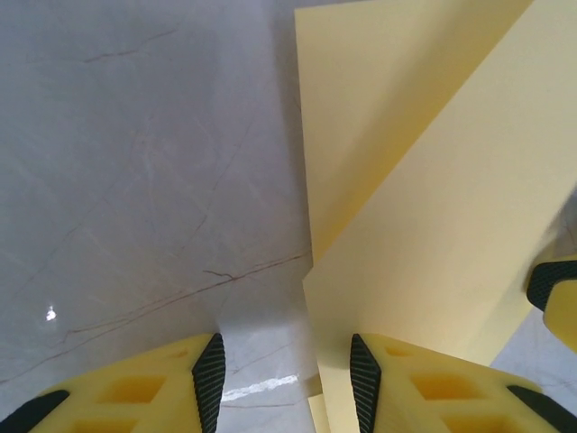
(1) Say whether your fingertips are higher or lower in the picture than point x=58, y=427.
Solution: The fingertips are higher in the picture.
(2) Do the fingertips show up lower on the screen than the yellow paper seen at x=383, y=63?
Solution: Yes.
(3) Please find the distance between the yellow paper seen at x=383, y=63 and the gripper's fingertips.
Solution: Around 7.5 centimetres to the yellow paper seen at x=383, y=63.
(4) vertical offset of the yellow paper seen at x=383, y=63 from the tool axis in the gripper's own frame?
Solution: The TCP, moving up or down in the gripper's frame to center on the yellow paper seen at x=383, y=63, needs to go 6.9 centimetres up.
